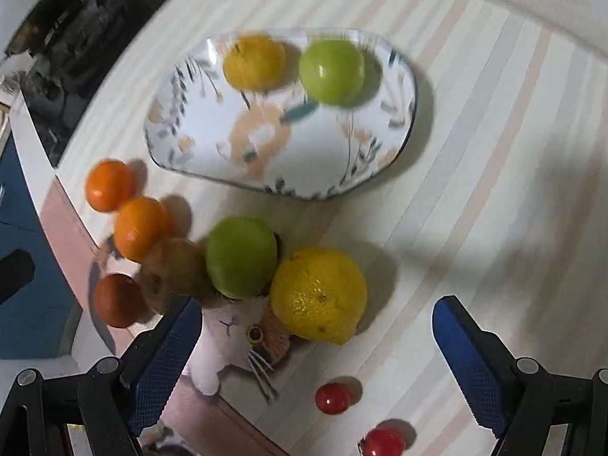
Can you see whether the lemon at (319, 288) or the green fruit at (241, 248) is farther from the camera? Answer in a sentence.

The green fruit is further.

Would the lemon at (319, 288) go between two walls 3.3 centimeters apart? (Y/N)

N

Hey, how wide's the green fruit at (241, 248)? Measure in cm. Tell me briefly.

About 5.2 centimeters, judging by the image.

